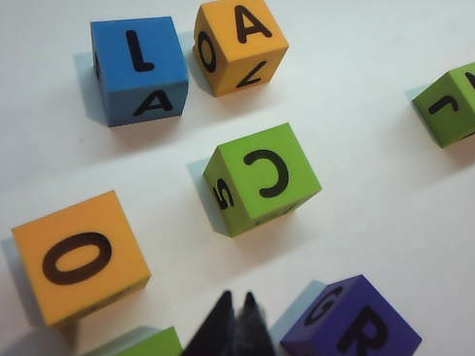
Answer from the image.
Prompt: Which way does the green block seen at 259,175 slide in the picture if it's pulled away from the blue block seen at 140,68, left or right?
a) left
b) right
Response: b

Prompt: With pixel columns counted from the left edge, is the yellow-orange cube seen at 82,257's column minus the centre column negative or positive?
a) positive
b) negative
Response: b

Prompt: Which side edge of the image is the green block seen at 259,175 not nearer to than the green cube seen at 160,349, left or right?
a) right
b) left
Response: b

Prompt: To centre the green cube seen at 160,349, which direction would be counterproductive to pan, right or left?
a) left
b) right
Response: b

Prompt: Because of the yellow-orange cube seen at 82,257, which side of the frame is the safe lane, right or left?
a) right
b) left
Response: a

